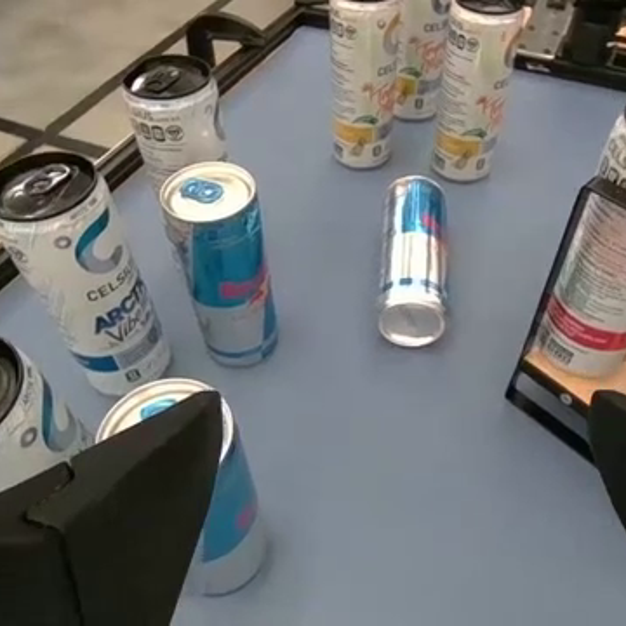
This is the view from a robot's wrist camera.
Q: If the image's left-right axis were reversed, which side of the pale can at <367, 53> would the newest can at <207, 197> be on: right or left?
A: right
Q: If the only one of the pale can at <367, 53> and the newest can at <207, 197> left unmoved is the one nearest the lens, is the pale can at <367, 53> left unmoved?
A: no
Q: A curtain drawn across the picture starting from the right side would cover which first, the pale can at <367, 53> or the newest can at <207, 197>?
A: the pale can
